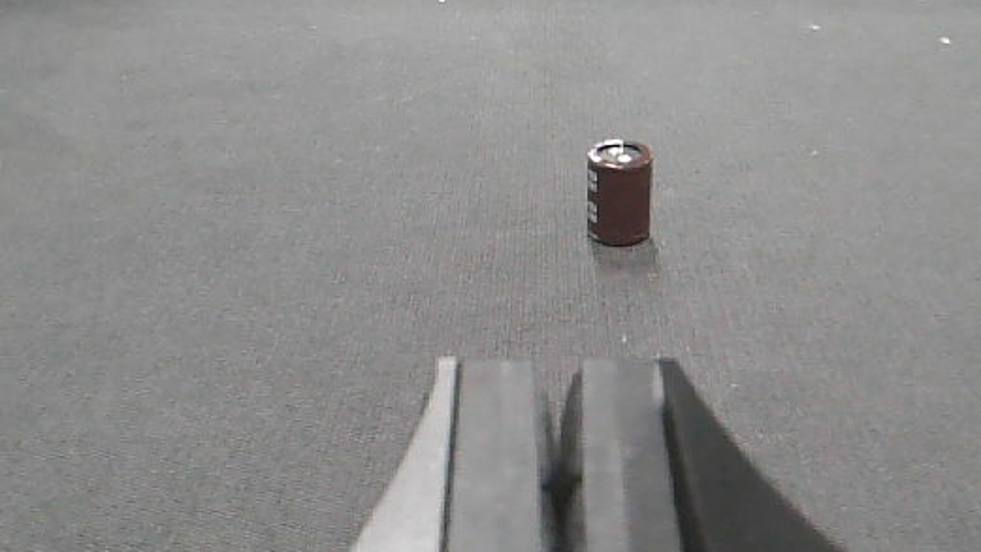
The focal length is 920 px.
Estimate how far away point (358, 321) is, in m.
0.38
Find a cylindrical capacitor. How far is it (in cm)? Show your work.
Location: (620, 193)
Opposite edges: (620, 140), (620, 247)
Span in the image = 247 - 140 = 107 px
Actual span ≈ 5.1 cm
Depth = focal length × actual span / span in the image = 920 × 5.1 / 107 = 43.9 cm
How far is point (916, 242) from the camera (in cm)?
44.2
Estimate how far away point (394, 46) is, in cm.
67.5
